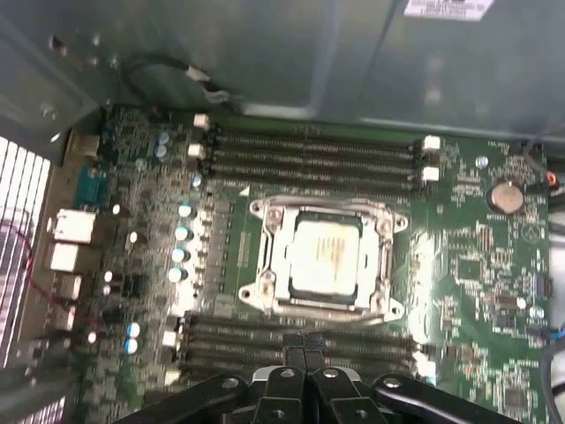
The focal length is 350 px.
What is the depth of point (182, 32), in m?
0.171
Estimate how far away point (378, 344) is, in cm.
21.5
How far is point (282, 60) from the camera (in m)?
0.184
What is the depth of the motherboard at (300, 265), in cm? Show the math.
Actual size: about 29.0 cm
Edge pixels: (102, 265), (547, 265)
Size in the image = 547 - 102 = 445 px
Distance = focal length * actual size / size in the image = 350 * 29.0 / 445 = 22.8 cm
